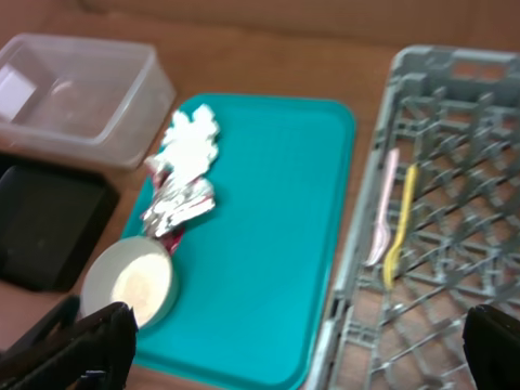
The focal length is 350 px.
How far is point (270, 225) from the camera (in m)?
0.48
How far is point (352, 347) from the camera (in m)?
0.40
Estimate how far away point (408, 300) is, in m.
0.41
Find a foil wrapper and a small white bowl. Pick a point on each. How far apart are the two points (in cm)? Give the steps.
Foil wrapper: at (180, 164), depth ≈ 51.7 cm
Small white bowl: at (134, 250), depth ≈ 47.5 cm
Gap in the image plane ≈ 13.0 cm
Depth gap = 51.7 − 47.5 = 4.2 cm
Straight-line distance = √(gap in the image plane² + depth gap²) = √(13.0² + 4.2²) = 13.7 cm
